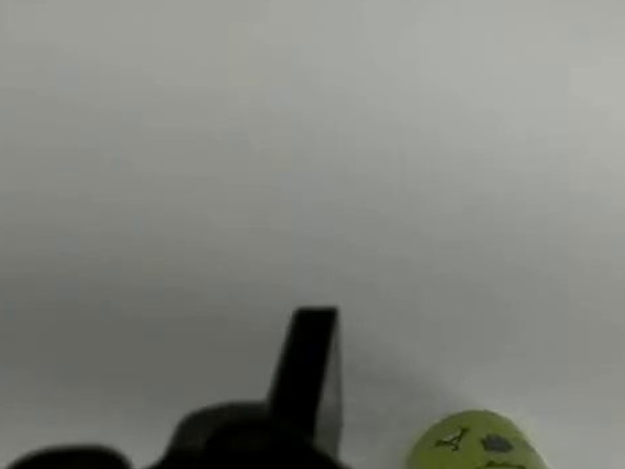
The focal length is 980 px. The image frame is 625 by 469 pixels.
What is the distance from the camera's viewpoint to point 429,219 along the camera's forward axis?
55.8 cm

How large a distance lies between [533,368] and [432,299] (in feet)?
0.267

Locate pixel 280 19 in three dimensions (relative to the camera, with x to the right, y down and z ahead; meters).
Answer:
(-0.016, -0.113, 0.518)

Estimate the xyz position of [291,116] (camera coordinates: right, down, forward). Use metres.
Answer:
(-0.010, -0.064, 0.534)

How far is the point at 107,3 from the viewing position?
51.0 centimetres

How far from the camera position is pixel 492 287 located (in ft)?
1.882

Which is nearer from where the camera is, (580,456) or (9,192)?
(9,192)

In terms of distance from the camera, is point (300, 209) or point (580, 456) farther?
point (580, 456)

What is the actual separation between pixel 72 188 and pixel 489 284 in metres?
0.240

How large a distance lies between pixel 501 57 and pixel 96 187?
0.230m

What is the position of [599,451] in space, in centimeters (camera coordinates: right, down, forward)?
(18.4, 13.9, 61.2)

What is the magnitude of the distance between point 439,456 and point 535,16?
10.07 inches

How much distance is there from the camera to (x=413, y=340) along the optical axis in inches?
22.84

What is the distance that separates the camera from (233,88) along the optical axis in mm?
527

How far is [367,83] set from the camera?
53.2cm

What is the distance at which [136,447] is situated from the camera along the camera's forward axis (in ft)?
1.915

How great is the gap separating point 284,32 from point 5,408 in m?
0.261

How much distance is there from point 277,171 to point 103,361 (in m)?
0.146

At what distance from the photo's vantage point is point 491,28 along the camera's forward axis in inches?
20.79

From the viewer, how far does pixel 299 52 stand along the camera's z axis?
0.524 meters

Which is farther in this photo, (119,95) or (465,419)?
(465,419)
